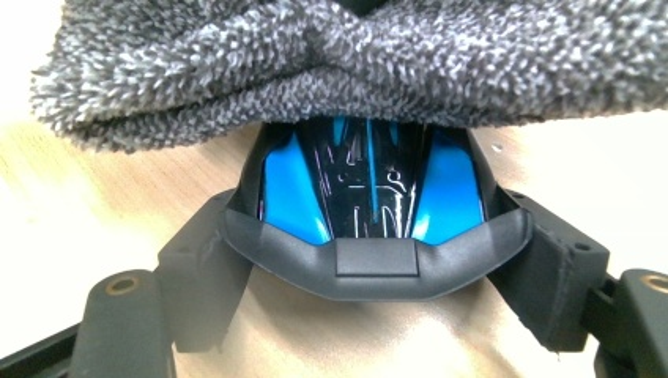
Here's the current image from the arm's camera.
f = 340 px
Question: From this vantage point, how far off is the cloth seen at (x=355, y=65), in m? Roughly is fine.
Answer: 0.07 m.

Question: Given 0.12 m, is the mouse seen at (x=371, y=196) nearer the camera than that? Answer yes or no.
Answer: Yes.

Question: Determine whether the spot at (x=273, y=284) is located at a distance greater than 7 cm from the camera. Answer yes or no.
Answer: Yes.

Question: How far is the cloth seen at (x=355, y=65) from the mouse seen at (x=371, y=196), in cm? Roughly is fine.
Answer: 3 cm.

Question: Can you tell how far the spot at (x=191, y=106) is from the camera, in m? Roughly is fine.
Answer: 0.08 m.

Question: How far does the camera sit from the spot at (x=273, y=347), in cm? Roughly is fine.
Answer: 9 cm.

